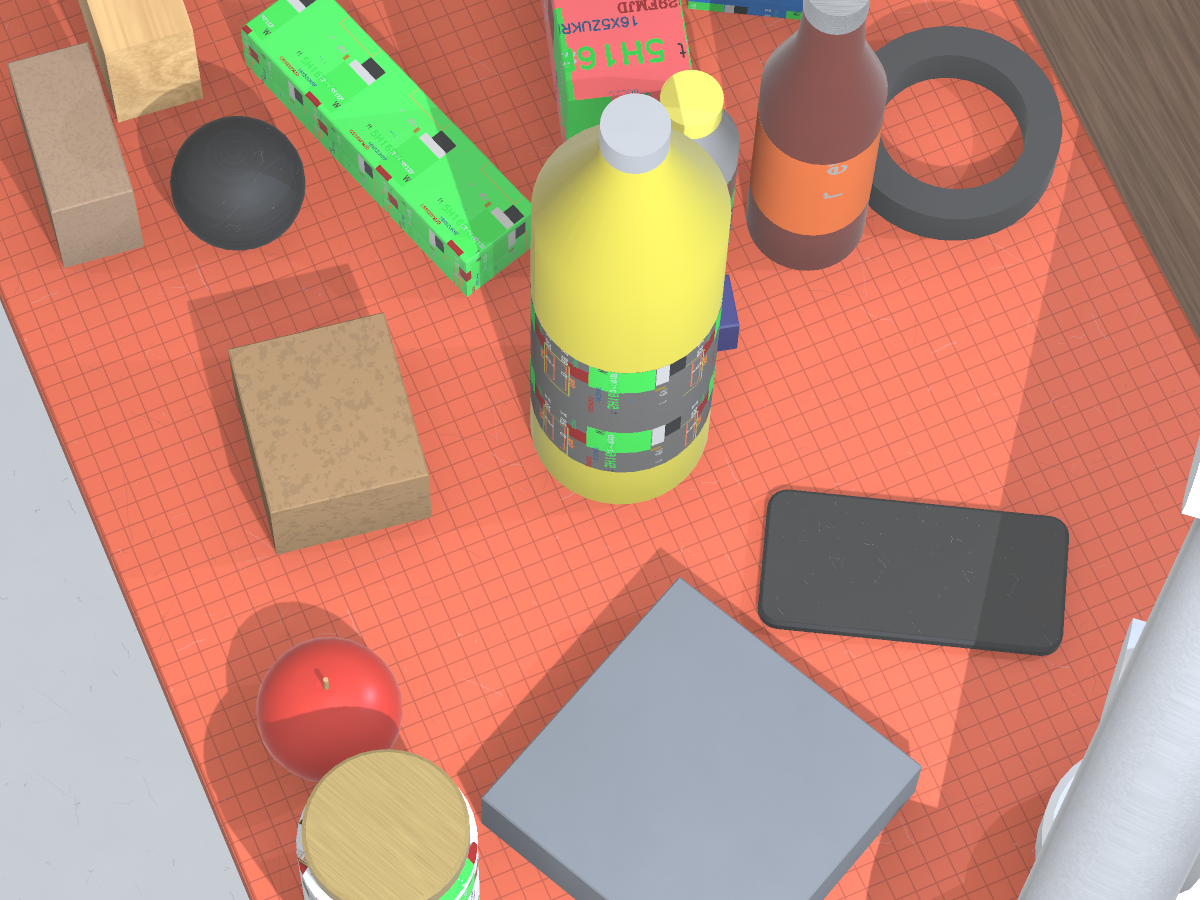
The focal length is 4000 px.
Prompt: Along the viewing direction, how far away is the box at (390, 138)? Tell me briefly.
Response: Its depth is about 1.98 m.

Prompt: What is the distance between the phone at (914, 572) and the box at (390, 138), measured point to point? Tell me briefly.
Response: Around 0.34 m, point to point.

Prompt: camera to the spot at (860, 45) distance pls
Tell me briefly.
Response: Around 1.84 m.

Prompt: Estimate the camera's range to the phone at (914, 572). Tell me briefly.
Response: Depth: 1.93 m.

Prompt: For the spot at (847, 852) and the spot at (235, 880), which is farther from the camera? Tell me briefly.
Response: The spot at (235, 880), I'd say.

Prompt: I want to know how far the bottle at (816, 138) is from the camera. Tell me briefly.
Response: Depth: 1.88 m.

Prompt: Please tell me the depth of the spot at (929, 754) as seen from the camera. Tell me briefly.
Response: About 1.90 m.

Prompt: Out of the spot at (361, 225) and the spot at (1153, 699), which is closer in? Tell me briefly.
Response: The nearer one is the spot at (1153, 699).

